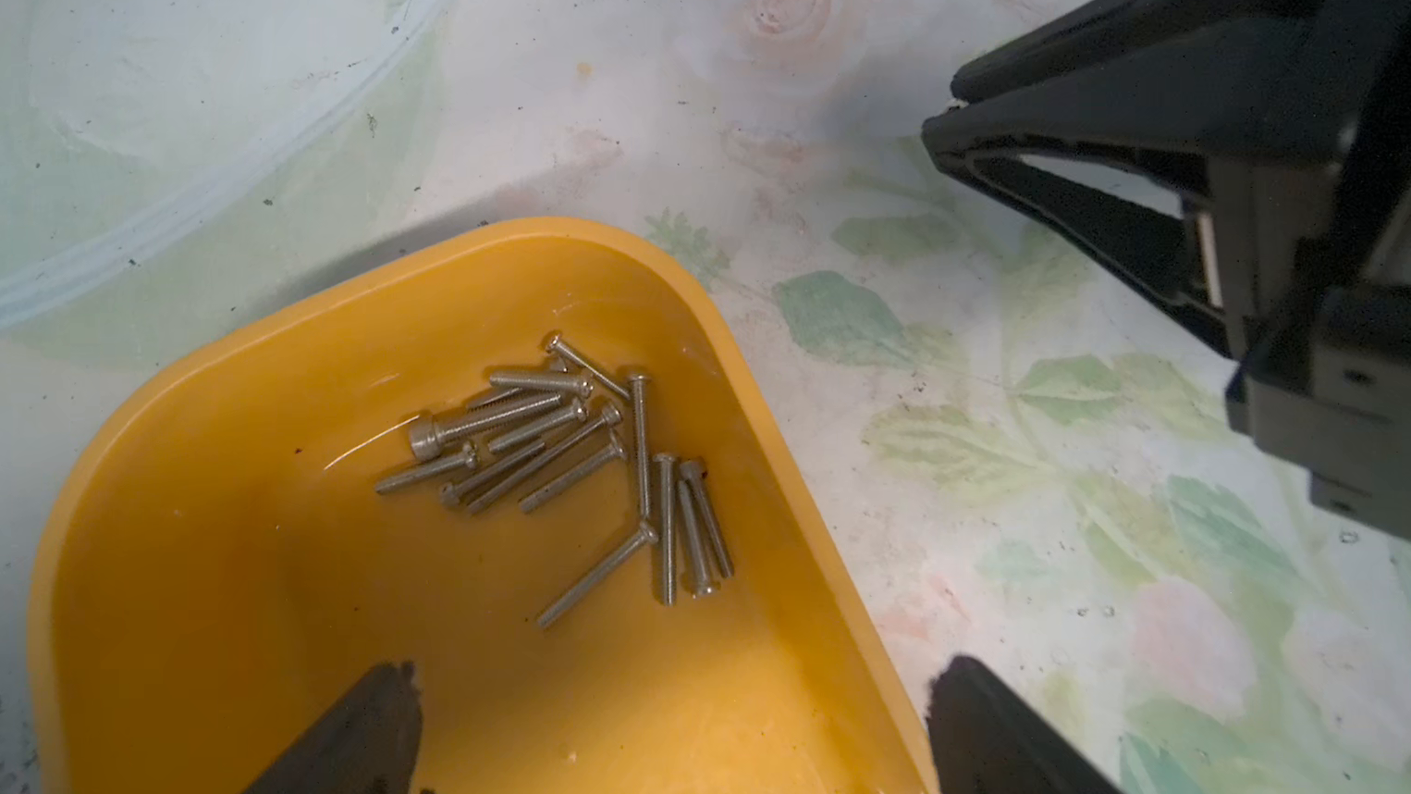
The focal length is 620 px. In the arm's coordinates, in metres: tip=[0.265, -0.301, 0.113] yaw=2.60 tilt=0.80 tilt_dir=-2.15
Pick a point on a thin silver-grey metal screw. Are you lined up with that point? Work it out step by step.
Thin silver-grey metal screw: at (645, 537)
Spot straight below the gripper: (662, 606)
Offset right in the picture ~ -0.005 m
Offset up in the picture ~ 0.018 m
Picture right, in the arm's axes = (cos(yaw), sin(yaw)) = (cos(2.60), sin(2.60)) = (-0.857, 0.516)
Picture up, in the arm's axes = (-sin(yaw), cos(yaw)) = (-0.516, -0.857)
Move = offset right * picture right + offset up * picture up = -0.005 * (-0.857, 0.516) + 0.018 * (-0.516, -0.857) = (-0.005, -0.018) m
Goal = tip + move = (0.265, -0.301) + (-0.005, -0.018) = (0.260, -0.319) m
Length of the move = sqrt((-0.005)**2 + (-0.018)**2) = 0.019 m
Lined up (within 0.02 m)? 0.019 < 0.02, so yes
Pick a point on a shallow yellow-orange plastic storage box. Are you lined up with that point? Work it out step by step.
Shallow yellow-orange plastic storage box: at (232, 575)
Spot straight below the gripper: (662, 606)
Offset right in the picture ~ -0.125 m
Offset up in the picture ~ 0.009 m
Picture right, in the arm's axes = (cos(yaw), sin(yaw)) = (cos(2.60), sin(2.60)) = (-0.857, 0.516)
Picture up, in the arm's axes = (-sin(yaw), cos(yaw)) = (-0.516, -0.857)
Move = offset right * picture right + offset up * picture up = -0.125 * (-0.857, 0.516) + 0.009 * (-0.516, -0.857) = (0.102, -0.072) m
Goal = tip + move = (0.265, -0.301) + (0.102, -0.072) = (0.367, -0.373) m
Length of the move = sqrt(0.102**2 + (-0.072)**2) = 0.125 m
Lined up (within 0.02 m)? 0.125 >= 0.02, so no
